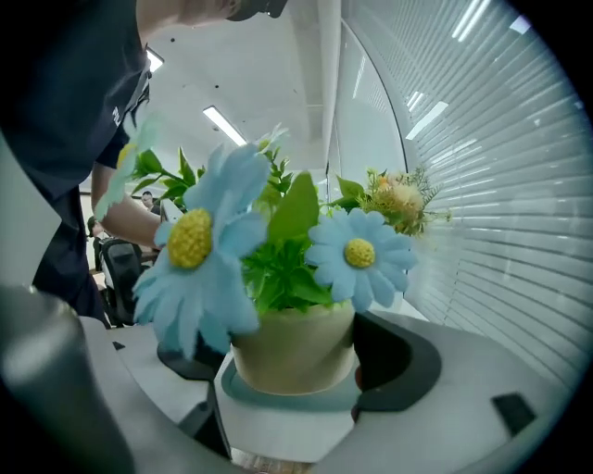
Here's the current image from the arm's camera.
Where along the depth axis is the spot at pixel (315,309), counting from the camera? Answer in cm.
9cm
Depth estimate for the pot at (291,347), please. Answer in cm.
8cm
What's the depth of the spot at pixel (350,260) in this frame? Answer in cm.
9cm
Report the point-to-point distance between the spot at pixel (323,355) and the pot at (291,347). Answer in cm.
3cm
